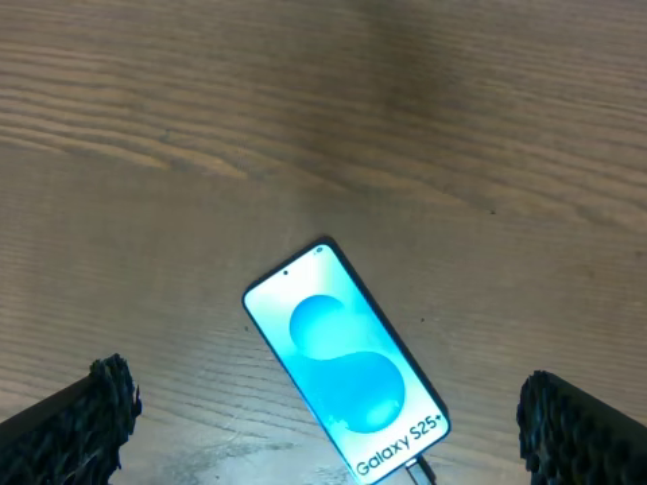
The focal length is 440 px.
Input: How much should the end effector move right or left, up or down, and forward or back to get to the phone located at (x=372, y=399)?
Output: Right: 3.1 centimetres, down: 15.3 centimetres, forward: 14.9 centimetres.
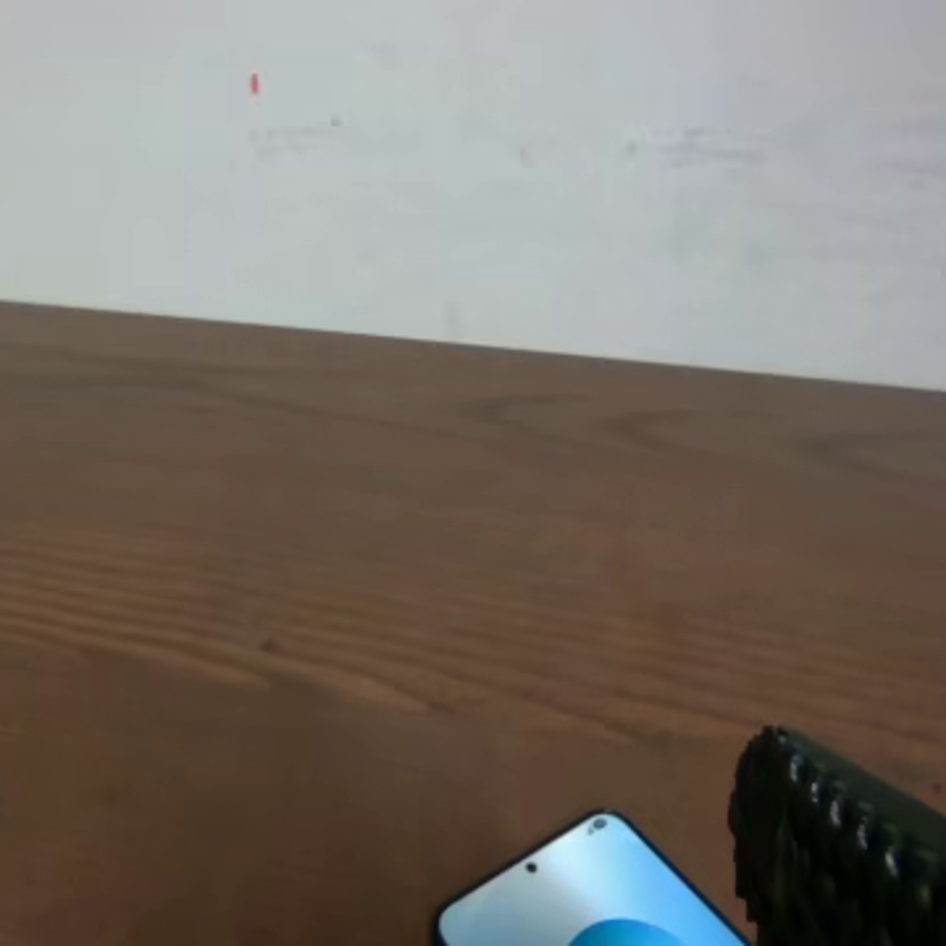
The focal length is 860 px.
Input: How much should the end effector move right or left, up or down, and forward or back to get to the phone located at (x=595, y=892)?
Output: Right: 7.0 centimetres, down: 14.8 centimetres, forward: 9.9 centimetres.
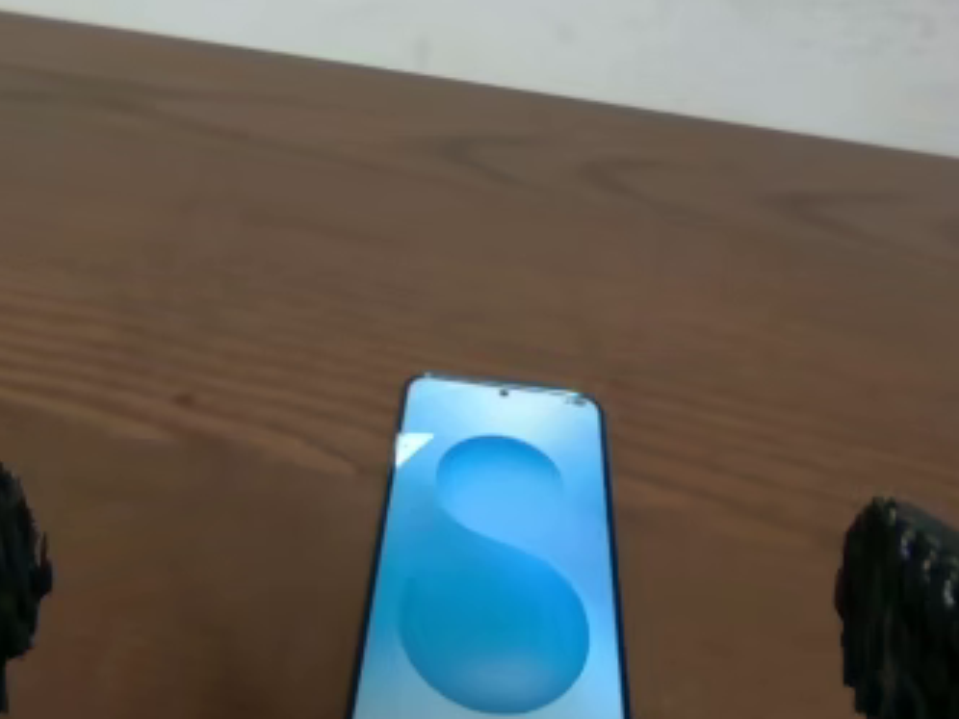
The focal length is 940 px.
Input: How much should the end effector move right or left, up or down, and forward or back to get to the phone located at (x=495, y=648)?
Output: Right: 1.6 centimetres, down: 15.1 centimetres, forward: 11.2 centimetres.
